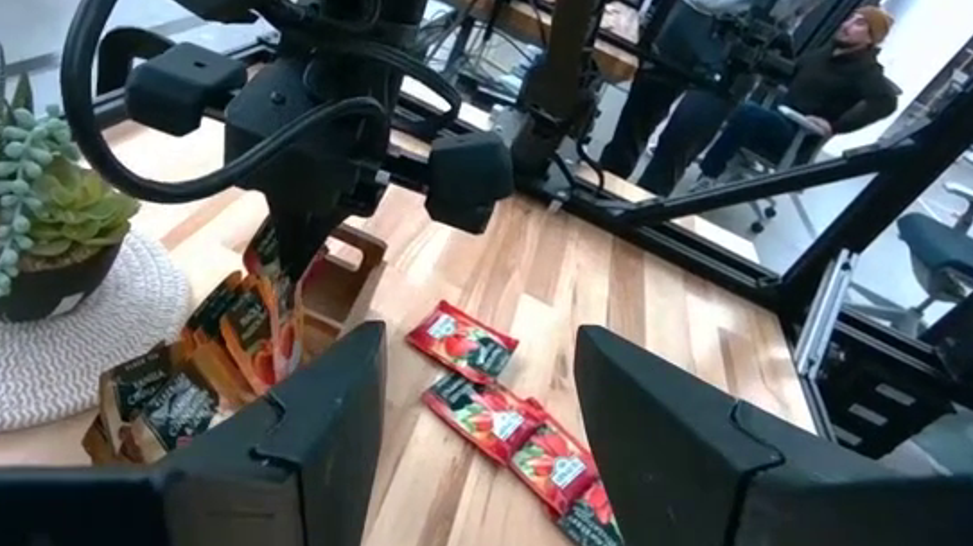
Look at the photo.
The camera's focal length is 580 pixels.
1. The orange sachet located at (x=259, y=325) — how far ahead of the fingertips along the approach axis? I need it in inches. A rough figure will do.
approximately 8 in
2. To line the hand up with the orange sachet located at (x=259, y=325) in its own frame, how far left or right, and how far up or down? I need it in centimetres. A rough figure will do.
left 11 cm; down 10 cm
